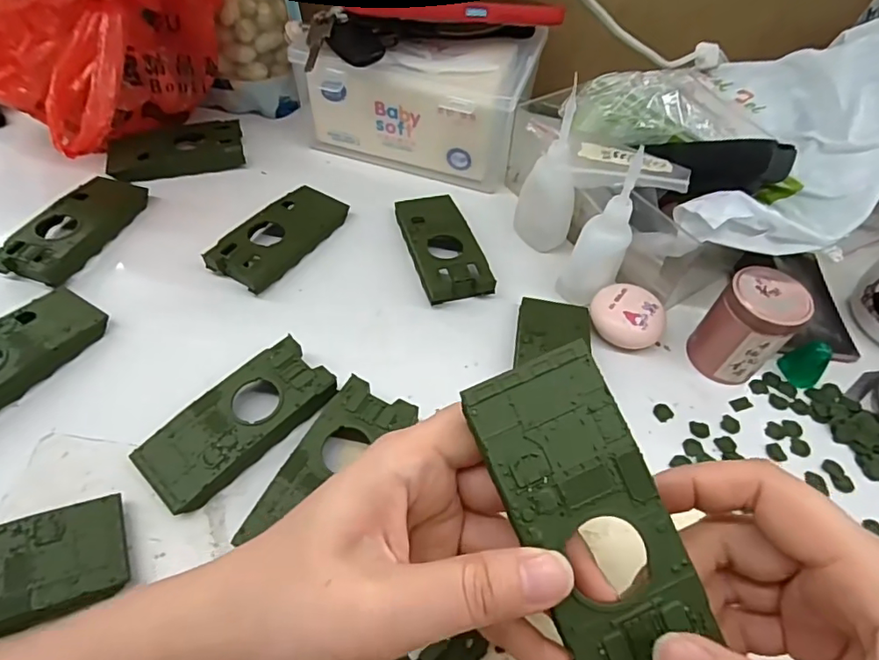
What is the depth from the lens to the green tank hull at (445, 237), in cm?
39.3
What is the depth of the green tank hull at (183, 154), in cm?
44.1
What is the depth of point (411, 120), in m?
0.40
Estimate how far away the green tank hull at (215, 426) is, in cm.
29.7
